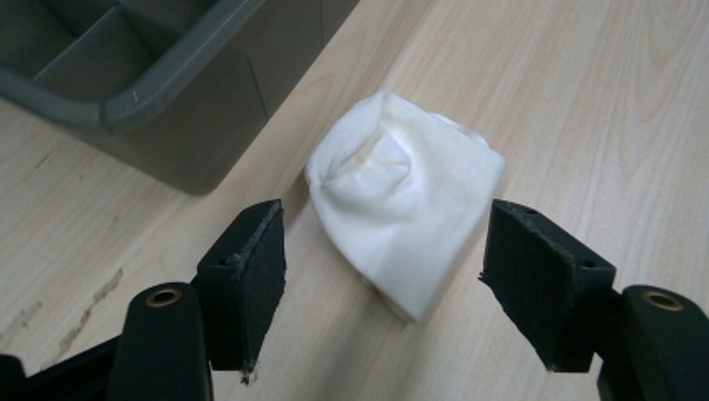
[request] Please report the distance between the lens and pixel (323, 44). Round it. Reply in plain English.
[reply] Pixel (323, 44) is at a depth of 22 cm.
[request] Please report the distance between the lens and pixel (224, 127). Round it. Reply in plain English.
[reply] Pixel (224, 127) is at a depth of 17 cm.
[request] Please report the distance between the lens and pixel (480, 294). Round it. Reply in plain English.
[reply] Pixel (480, 294) is at a depth of 16 cm.
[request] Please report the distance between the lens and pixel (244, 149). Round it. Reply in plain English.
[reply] Pixel (244, 149) is at a depth of 19 cm.
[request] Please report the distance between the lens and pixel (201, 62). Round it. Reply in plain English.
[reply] Pixel (201, 62) is at a depth of 12 cm.
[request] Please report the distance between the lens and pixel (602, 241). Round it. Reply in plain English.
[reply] Pixel (602, 241) is at a depth of 17 cm.
